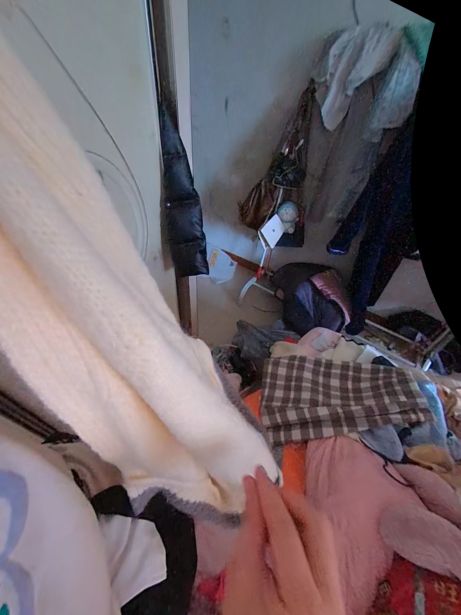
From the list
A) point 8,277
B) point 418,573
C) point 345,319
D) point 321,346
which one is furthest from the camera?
point 345,319

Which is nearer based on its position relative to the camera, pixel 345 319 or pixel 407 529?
pixel 407 529

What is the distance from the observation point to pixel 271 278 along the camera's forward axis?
1.874 metres

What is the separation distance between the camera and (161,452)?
0.241m

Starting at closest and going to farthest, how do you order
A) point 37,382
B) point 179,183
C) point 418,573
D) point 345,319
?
point 37,382, point 418,573, point 179,183, point 345,319

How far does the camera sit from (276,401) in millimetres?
710

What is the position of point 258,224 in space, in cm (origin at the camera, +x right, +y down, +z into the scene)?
(20.0, -60.1, 172.9)

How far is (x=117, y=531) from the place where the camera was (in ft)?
0.847

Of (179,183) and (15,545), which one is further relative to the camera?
(179,183)

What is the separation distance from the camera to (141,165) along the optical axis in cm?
72.8

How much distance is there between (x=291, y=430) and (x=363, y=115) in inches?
56.39

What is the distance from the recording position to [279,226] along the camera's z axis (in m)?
1.582

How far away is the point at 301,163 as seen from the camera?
54.69 inches

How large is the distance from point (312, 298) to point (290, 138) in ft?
3.211

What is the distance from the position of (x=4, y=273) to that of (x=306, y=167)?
1620mm

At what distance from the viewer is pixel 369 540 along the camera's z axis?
404 mm

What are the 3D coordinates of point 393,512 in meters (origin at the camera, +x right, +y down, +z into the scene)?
(0.286, 0.360, 0.417)

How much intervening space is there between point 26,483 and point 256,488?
0.595ft

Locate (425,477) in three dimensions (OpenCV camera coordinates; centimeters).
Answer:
(39.2, 34.1, 47.7)

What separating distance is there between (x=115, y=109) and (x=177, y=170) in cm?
24.9

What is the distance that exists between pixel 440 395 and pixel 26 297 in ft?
3.128

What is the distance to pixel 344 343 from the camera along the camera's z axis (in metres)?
0.906

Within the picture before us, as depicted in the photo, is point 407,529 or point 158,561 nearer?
point 158,561
